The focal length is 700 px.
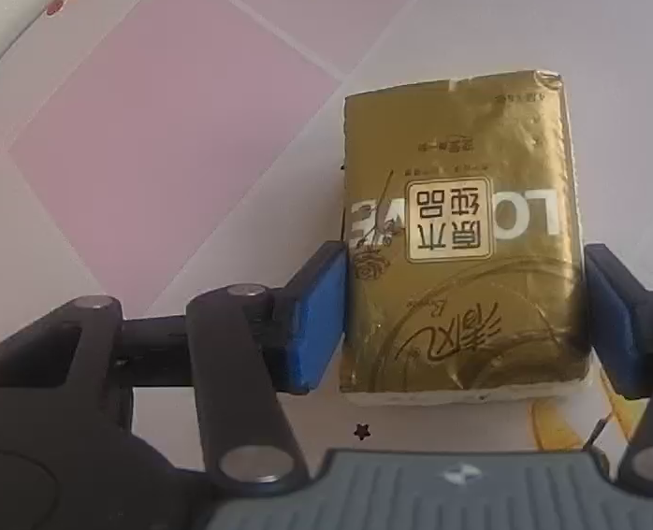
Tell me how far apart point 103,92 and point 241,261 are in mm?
89

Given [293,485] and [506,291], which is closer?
[293,485]

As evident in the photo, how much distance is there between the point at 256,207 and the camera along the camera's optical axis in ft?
0.67

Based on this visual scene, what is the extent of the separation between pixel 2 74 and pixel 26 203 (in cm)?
6.5

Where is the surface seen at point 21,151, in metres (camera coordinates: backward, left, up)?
(-0.246, 0.117, 0.036)

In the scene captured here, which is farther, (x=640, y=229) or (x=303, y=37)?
(x=303, y=37)

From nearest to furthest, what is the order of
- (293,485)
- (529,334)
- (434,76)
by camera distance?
(293,485) → (529,334) → (434,76)

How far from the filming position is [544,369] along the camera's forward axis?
0.365 ft

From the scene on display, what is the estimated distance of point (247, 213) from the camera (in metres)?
0.20

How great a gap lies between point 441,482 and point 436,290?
0.06 meters

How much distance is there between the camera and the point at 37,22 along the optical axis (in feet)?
0.86

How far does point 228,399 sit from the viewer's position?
0.07 meters

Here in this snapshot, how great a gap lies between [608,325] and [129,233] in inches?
6.26

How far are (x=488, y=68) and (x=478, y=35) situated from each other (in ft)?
0.04

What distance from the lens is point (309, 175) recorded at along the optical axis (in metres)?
0.20

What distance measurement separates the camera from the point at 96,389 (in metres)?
0.08

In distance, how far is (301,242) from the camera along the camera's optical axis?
0.643 feet

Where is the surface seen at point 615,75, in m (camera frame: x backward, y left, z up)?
(-0.172, -0.078, 0.050)

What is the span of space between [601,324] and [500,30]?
0.374ft

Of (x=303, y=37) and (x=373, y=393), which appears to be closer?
(x=373, y=393)

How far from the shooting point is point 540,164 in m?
0.12

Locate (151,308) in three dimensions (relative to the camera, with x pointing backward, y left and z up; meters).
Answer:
(-0.208, 0.053, -0.015)

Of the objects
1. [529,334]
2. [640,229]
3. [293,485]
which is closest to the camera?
[293,485]
